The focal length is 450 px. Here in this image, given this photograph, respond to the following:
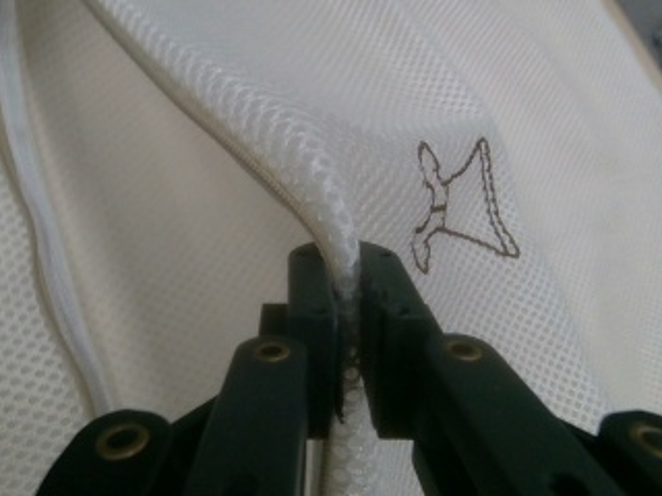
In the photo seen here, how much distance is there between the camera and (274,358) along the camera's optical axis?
7.0 cm

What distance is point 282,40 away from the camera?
225 millimetres

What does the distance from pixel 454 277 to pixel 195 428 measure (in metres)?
0.182

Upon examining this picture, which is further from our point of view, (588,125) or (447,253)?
(588,125)

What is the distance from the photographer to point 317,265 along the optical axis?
103mm

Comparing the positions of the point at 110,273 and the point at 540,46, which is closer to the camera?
the point at 110,273

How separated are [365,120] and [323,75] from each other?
31 mm

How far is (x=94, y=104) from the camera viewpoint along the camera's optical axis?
0.175 metres

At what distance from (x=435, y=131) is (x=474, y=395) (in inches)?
8.12

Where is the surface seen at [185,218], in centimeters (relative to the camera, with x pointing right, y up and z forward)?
(-5.9, 1.2, 17.7)

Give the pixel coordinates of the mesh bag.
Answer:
(530, 125)

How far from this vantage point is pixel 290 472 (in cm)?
5.0

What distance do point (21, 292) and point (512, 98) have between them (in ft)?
0.917

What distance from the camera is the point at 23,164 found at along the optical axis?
0.157 metres

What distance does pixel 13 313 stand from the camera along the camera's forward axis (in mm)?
144

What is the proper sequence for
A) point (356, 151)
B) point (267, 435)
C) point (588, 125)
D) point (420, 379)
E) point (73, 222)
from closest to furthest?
point (267, 435) < point (420, 379) < point (73, 222) < point (356, 151) < point (588, 125)

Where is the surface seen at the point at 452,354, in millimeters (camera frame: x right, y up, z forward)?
(19, -17, 72)

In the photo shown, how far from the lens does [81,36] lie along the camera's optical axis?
0.590ft
